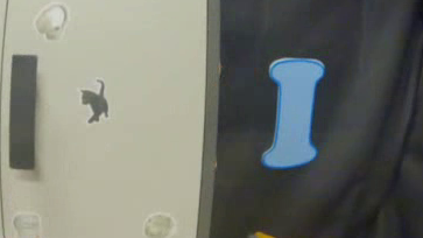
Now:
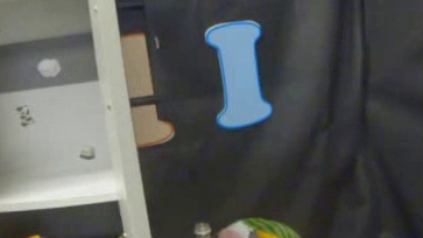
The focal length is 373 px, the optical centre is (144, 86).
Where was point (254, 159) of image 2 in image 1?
[288, 202]
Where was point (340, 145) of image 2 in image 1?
[368, 193]
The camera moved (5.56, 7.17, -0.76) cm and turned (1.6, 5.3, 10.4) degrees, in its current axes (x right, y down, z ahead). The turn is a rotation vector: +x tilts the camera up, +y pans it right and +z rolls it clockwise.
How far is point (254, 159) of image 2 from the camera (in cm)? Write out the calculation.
Same point in image 1: (288, 202)
Lens distortion: too large to triangulate
Depth ~ 97.6 cm
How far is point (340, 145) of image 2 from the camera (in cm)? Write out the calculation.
Same point in image 1: (368, 193)
Lens distortion: too large to triangulate
Depth ~ 100.0 cm
